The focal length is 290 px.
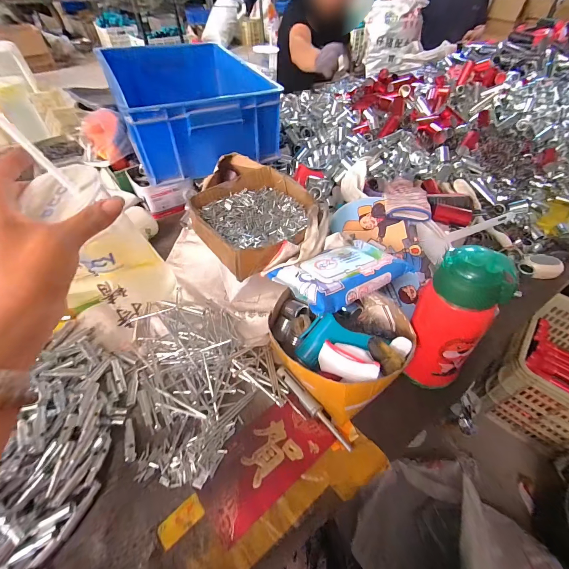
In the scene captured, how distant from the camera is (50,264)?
0.243 m

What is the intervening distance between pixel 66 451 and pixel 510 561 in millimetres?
840

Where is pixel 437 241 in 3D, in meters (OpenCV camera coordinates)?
(0.255, -0.072, 0.467)

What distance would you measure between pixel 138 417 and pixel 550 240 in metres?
0.815

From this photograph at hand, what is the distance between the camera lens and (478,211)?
49.7 cm

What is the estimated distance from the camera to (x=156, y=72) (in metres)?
0.805

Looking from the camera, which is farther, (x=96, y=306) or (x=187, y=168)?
(x=187, y=168)

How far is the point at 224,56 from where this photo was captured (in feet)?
2.694

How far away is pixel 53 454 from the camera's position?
34.3cm

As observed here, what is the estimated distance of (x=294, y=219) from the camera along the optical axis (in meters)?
0.480

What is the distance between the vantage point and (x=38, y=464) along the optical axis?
1.109 feet

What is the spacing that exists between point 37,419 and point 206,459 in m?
0.200

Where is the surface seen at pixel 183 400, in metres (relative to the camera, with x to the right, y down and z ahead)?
(-0.134, 0.156, 0.403)

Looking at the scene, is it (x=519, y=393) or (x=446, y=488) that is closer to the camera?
(x=446, y=488)

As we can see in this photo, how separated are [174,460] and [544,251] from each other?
29.20 inches

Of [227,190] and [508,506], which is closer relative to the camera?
[227,190]

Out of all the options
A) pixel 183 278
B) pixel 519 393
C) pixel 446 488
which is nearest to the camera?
pixel 183 278

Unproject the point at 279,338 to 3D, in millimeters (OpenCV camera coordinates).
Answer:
(-5, 75, 406)

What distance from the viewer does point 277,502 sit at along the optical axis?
323 millimetres

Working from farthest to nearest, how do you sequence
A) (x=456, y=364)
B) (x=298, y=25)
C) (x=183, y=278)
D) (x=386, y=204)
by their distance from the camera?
1. (x=298, y=25)
2. (x=183, y=278)
3. (x=386, y=204)
4. (x=456, y=364)

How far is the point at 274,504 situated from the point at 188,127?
1.954 ft

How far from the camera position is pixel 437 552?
0.698m

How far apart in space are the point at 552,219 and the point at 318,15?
1.292m
